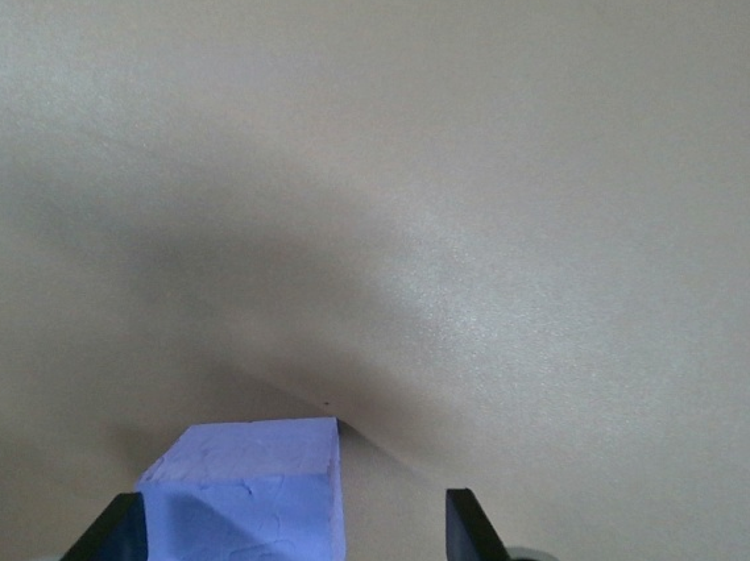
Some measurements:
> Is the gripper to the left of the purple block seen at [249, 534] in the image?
nope
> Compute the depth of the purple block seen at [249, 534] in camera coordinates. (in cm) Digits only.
15.4
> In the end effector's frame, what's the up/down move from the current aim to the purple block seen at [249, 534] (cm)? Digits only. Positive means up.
-0.6
